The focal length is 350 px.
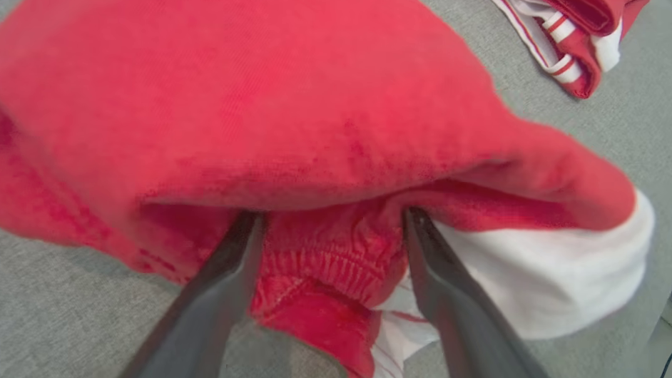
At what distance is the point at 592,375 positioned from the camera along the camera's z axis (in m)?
0.185

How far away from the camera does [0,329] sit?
4.06 inches

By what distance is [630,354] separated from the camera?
0.205m

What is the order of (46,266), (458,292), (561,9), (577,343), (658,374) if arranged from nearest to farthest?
(458,292)
(46,266)
(577,343)
(561,9)
(658,374)

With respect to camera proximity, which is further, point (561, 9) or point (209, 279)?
point (561, 9)

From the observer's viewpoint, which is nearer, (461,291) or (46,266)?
(461,291)

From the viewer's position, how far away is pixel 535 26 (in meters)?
0.245

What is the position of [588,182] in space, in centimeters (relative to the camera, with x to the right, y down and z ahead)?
(5.7, -0.1, 8.0)

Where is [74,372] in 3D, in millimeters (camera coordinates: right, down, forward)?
(-86, 61, 105)

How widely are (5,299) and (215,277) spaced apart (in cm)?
9.2

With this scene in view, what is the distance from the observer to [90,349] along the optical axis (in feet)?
0.357

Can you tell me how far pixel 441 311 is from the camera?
77mm

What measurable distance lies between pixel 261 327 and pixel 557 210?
104 mm

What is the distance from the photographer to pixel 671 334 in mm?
660

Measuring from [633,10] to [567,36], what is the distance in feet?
0.490

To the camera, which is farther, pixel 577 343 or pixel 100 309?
pixel 577 343

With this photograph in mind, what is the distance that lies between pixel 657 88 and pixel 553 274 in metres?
0.313

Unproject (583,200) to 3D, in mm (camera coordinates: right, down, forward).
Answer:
(57, 3, 81)

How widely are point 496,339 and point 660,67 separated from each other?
37.1 cm

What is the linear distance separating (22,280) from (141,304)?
4.1cm

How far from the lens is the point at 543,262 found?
0.084 metres

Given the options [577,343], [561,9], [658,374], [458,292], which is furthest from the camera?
[658,374]

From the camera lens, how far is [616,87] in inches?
10.43
